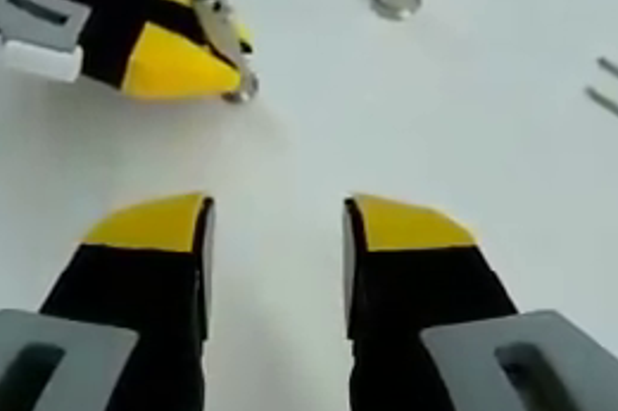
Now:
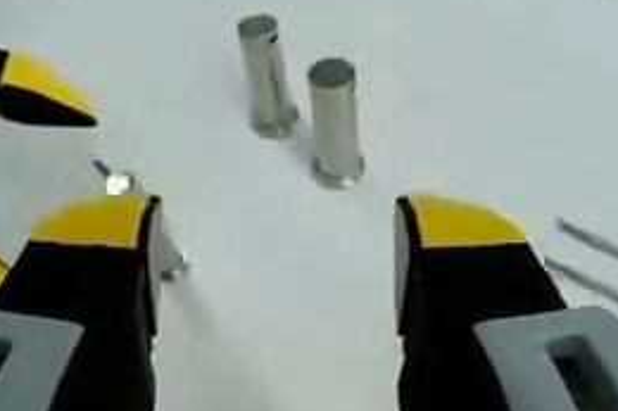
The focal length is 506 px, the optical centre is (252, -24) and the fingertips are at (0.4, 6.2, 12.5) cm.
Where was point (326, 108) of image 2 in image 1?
out of view
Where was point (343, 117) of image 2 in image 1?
out of view
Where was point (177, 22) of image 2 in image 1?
out of view
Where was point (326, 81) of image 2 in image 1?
out of view
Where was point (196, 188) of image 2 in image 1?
[262, 21]
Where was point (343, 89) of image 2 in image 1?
out of view
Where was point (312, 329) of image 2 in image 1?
[375, 143]
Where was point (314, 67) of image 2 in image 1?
out of view
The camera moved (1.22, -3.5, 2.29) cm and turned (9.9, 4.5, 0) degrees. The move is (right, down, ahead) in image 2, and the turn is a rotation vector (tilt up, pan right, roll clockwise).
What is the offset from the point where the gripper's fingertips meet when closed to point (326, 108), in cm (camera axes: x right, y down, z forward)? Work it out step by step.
Same point in image 1: out of view, so can't triangulate
Estimated depth ≈ 19.7 cm
Right of the camera ≈ 2.9 cm
Down from the camera ≈ 5.3 cm
Offset = (right, down, depth) - fingertips = (2.9, 5.3, 19.7) - (0.4, 6.2, 12.5) = (2.5, -0.9, 7.2) cm
Is that point where the fingertips would close? no
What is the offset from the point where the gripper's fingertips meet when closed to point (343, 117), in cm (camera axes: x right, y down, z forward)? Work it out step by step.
Same point in image 1: out of view, so can't triangulate
Estimated depth ≈ 19.8 cm
Right of the camera ≈ 3.7 cm
Down from the camera ≈ 5.7 cm
Offset = (right, down, depth) - fingertips = (3.7, 5.7, 19.8) - (0.4, 6.2, 12.5) = (3.3, -0.5, 7.3) cm
Is that point where the fingertips would close? no
